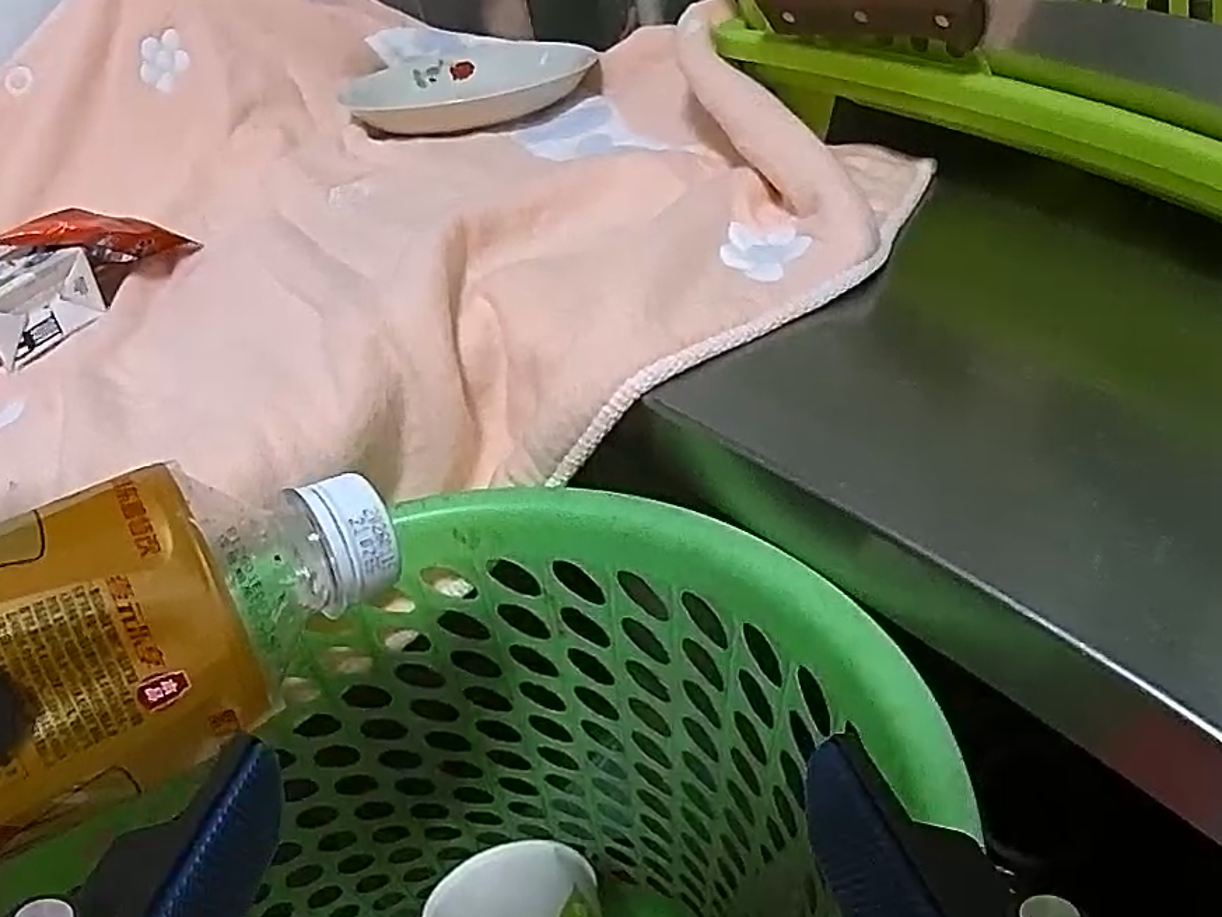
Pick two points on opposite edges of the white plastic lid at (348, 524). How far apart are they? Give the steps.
Actual span ~ 2.8 cm
Endpoints: (333, 477), (372, 598)
Span in the image = sqrt((372 - 333)**2 + (598 - 477)**2) = 127 px
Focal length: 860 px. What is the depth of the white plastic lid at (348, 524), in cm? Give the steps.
Depth = focal length * actual span / span in the image = 860 * 2.8 / 127 = 19.0 cm
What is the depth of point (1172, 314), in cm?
25.2
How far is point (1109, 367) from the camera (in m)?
0.237
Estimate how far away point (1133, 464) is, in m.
0.205
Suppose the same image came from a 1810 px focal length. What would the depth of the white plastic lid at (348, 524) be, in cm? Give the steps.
Depth = focal length * actual span / span in the image = 1810 * 2.8 / 127 = 39.9 cm
